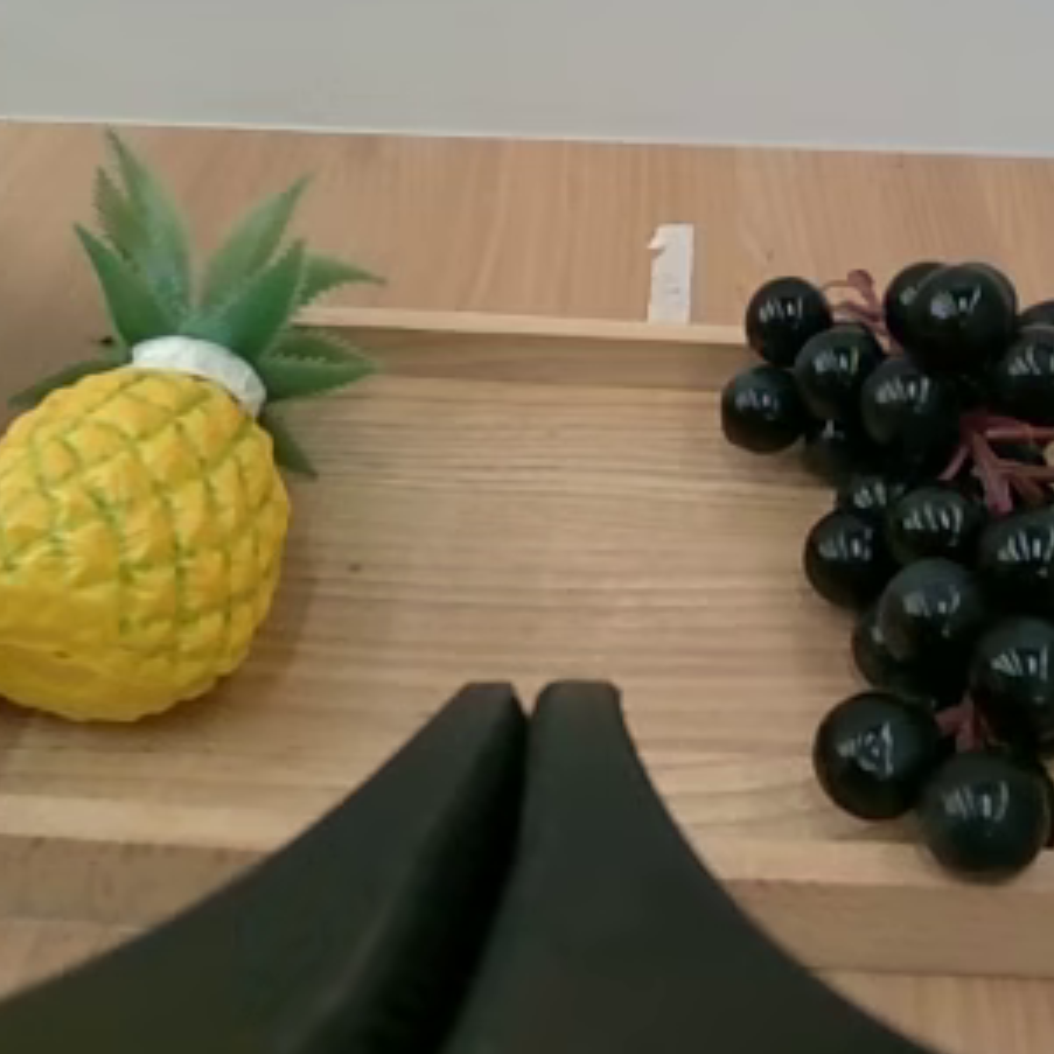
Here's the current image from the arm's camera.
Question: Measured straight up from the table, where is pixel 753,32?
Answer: Its height is 42 mm.

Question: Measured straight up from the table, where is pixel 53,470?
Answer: It's 66 mm up.

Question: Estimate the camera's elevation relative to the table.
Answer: The camera is at 219 mm.

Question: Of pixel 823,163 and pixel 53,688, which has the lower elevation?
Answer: Pixel 823,163 is lower.

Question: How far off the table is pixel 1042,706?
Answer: Its height is 43 mm.

